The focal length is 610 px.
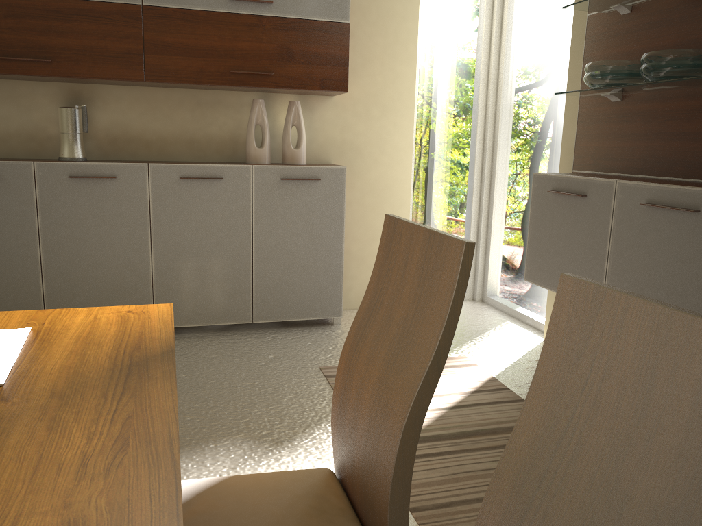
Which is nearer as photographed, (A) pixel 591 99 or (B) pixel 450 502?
(B) pixel 450 502

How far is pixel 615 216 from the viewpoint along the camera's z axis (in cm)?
255

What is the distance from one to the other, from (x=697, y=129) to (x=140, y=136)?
2961mm

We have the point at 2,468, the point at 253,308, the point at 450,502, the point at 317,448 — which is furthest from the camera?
the point at 253,308

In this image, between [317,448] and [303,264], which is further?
[303,264]

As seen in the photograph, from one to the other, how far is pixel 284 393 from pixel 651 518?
7.92 ft

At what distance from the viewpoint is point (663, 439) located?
21.3 inches

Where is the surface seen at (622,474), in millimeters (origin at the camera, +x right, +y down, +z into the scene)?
(254, 199, 569)

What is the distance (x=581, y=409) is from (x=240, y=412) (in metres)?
2.18

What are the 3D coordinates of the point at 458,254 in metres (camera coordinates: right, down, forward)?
(0.16, -0.01, 0.92)

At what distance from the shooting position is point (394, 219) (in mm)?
1188

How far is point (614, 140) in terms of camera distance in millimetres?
3026

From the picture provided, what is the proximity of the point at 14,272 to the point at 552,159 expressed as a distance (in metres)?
3.20

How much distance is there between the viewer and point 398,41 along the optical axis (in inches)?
158

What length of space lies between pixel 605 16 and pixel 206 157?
2386 millimetres

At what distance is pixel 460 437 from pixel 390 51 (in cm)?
263

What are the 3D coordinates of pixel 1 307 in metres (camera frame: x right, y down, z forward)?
(-1.91, 0.24, 3.33)

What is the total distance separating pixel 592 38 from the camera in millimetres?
3158

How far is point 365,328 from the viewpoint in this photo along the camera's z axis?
119 centimetres

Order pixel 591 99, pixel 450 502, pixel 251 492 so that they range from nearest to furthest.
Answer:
pixel 251 492, pixel 450 502, pixel 591 99

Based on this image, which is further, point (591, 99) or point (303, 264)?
point (303, 264)

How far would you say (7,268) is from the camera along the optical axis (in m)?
3.30

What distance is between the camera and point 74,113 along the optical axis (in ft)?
11.0
